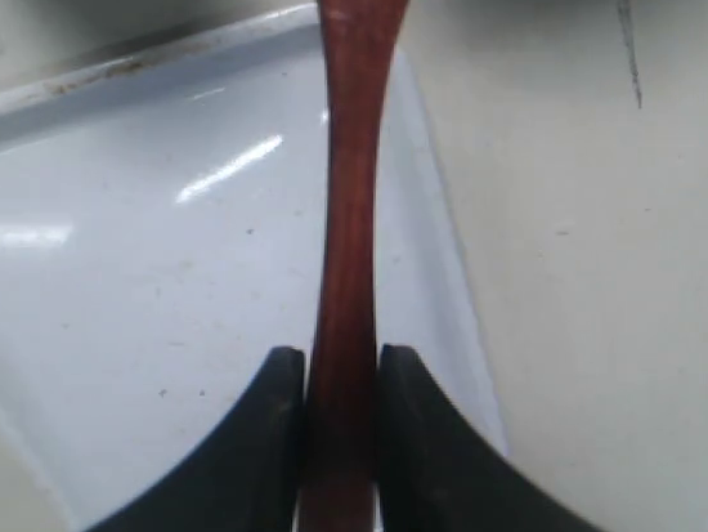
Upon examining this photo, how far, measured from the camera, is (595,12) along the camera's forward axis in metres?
0.221

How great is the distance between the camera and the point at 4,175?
0.223m

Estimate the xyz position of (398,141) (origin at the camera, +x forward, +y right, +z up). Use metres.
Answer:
(0.231, 0.016, 0.046)

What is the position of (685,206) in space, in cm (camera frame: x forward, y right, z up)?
(26.1, 13.5, 2.4)

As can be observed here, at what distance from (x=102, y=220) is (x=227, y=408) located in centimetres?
9.8

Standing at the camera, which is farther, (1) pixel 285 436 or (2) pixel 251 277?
(2) pixel 251 277

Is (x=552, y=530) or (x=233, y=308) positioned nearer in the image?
(x=552, y=530)

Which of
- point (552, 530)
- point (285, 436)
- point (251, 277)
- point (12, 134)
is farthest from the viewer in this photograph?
point (251, 277)

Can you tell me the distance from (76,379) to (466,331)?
163mm

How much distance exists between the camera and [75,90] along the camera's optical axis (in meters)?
0.207

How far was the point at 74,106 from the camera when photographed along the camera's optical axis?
21.2 cm

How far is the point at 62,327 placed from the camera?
253mm

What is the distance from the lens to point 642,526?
0.345 metres

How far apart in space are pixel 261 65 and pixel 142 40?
0.040 meters

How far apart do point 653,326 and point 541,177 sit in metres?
0.094

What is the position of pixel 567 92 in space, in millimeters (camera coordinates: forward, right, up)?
(233, 79, 64)

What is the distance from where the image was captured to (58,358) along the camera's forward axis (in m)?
0.259

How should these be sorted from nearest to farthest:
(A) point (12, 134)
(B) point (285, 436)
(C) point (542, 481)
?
(B) point (285, 436)
(A) point (12, 134)
(C) point (542, 481)

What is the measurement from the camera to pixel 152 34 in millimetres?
207

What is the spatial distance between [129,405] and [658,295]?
0.231 metres

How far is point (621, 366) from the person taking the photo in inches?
11.62

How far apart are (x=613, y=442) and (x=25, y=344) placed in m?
0.267

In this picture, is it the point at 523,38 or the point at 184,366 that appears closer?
the point at 523,38
